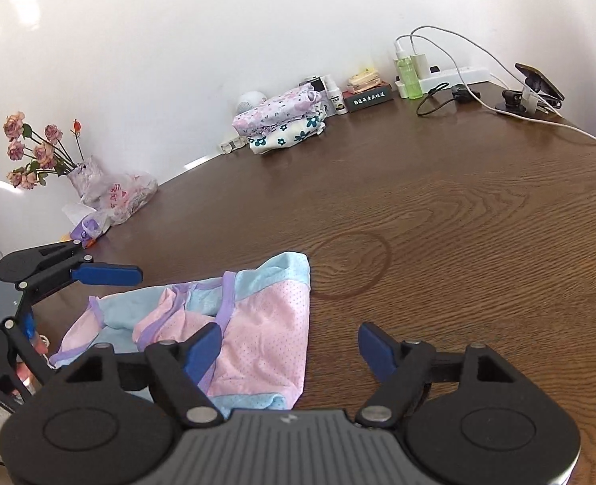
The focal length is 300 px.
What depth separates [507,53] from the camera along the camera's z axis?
498 mm

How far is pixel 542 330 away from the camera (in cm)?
12.1

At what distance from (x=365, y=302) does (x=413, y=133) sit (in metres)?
0.302

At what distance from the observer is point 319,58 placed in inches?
24.81

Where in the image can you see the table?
(450, 224)

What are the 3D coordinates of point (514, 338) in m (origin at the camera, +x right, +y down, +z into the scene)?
(0.121, 0.052, 0.128)

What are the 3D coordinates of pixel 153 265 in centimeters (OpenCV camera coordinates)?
(-21.3, 3.2, 40.6)

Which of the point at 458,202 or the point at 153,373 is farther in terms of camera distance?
the point at 458,202

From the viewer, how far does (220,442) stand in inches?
1.73

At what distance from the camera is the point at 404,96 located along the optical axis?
0.546 meters

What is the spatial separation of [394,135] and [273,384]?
1.240 ft

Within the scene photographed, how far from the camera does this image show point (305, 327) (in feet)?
0.633

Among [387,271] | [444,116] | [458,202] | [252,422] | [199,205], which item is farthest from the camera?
[199,205]

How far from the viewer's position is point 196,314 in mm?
251

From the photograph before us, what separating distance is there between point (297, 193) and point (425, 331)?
0.257 m

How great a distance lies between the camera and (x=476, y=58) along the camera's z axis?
1.748 ft

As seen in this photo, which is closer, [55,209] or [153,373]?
[153,373]

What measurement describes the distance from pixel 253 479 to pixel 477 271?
0.190 metres
